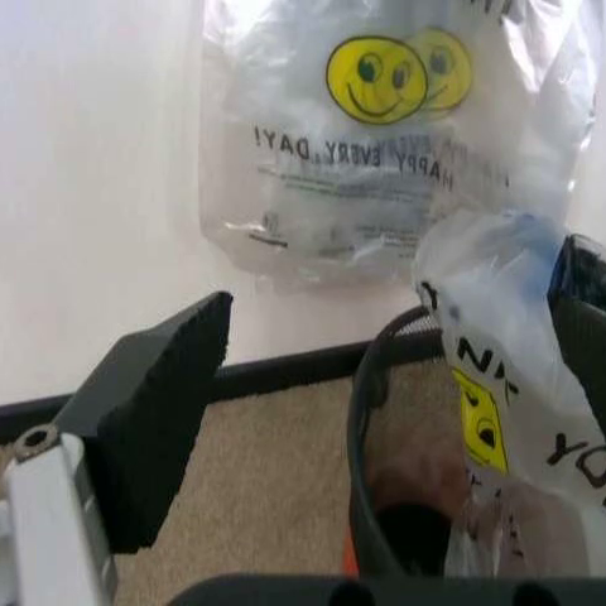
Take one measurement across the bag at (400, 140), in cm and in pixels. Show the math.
Physical size ≈ 33.9 cm
Endpoints: (201, 140), (586, 140)
Apparent size = 586 − 201 = 385 px
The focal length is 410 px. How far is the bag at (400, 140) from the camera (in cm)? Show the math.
Depth = focal length × physical size / apparent size = 410 × 33.9 / 385 = 36.1 cm
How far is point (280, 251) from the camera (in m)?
0.411
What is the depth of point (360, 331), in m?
0.615
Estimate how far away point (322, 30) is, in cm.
33.8
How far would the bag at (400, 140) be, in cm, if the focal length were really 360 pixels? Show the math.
Depth = focal length × physical size / apparent size = 360 × 33.9 / 385 = 31.7 cm
